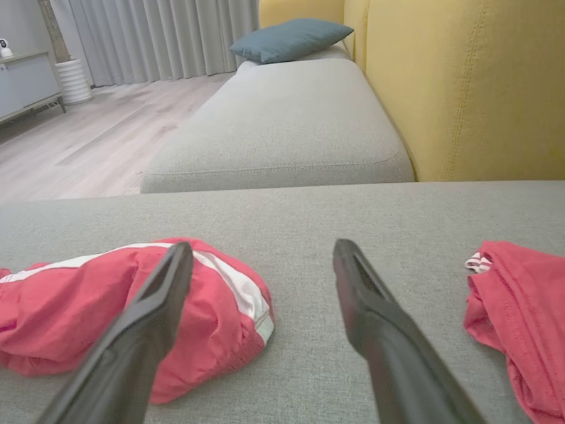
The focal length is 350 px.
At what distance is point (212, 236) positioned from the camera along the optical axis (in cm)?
39.4

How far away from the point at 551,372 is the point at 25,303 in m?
0.36

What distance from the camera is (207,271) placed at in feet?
0.88

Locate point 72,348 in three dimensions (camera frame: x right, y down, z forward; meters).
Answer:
(-0.153, 0.099, 0.239)

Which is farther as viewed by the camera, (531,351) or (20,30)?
(20,30)

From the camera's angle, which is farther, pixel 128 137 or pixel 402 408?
pixel 128 137

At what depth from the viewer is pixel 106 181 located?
60.85 inches

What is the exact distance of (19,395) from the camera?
0.25 metres

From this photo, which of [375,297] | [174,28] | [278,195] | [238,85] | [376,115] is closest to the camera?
[375,297]

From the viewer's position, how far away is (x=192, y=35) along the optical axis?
11.646 ft

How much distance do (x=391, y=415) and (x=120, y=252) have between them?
0.790 feet

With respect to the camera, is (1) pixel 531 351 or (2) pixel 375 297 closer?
(2) pixel 375 297

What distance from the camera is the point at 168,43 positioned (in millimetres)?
3601

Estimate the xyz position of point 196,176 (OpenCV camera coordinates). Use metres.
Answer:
(-0.171, -0.071, 0.689)

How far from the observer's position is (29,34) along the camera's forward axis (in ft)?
9.59

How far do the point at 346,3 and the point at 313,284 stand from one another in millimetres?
2473

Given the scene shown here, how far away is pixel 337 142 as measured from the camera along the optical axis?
2.293 ft

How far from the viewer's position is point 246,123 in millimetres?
803

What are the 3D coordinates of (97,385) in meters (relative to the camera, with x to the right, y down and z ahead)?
(-0.033, 0.031, 0.059)

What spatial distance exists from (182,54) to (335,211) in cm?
379.0

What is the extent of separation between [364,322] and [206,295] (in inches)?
7.29

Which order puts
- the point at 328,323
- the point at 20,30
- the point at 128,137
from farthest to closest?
1. the point at 20,30
2. the point at 128,137
3. the point at 328,323

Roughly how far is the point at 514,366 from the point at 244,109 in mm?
811
